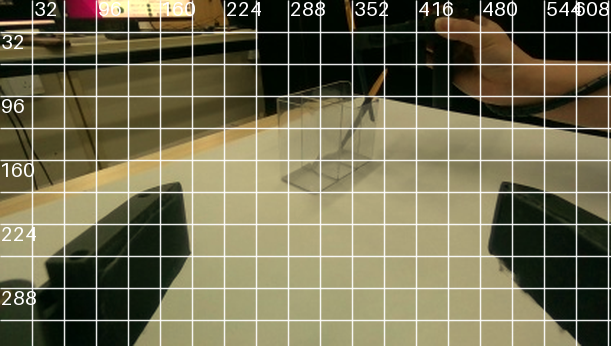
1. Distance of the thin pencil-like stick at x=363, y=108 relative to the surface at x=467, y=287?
Around 21.9 centimetres.
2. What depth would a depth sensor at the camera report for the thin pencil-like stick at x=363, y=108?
Somewhere near 37.1 centimetres.
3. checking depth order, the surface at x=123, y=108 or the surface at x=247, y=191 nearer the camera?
It looks like the surface at x=247, y=191 is nearer.
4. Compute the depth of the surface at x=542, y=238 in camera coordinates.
I'd say 7.9 centimetres.
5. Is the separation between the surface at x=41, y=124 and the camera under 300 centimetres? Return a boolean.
true
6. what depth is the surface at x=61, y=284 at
The depth is 5.4 centimetres.
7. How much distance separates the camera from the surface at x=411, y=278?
It's 24.4 centimetres away.
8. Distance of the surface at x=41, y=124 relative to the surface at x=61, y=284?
Around 147.4 centimetres, point to point.
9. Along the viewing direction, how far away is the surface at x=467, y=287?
Maybe 23.6 centimetres.
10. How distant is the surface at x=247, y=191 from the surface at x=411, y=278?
Approximately 20.2 centimetres.
